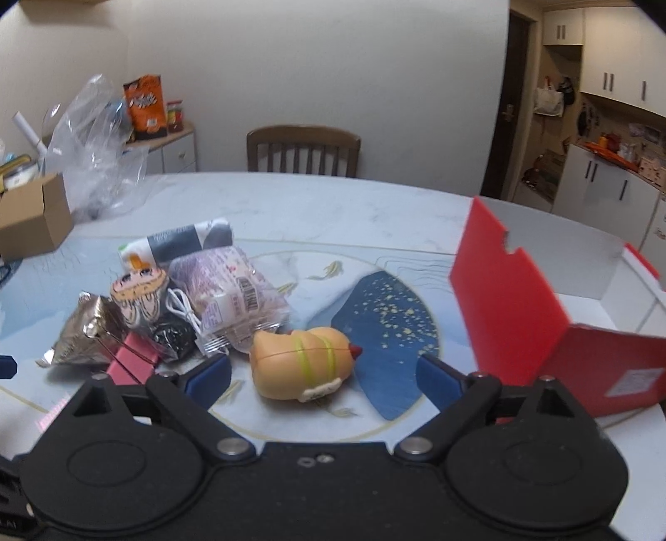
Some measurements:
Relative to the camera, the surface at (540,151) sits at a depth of 221.2 centimeters.
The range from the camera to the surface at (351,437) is 19.3 centimeters.
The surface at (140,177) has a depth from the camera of 56.7 centimeters.
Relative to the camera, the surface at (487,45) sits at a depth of 86.8 centimeters.
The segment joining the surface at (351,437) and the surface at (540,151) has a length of 315.9 centimeters.
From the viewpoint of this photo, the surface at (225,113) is 109.3 centimeters away.
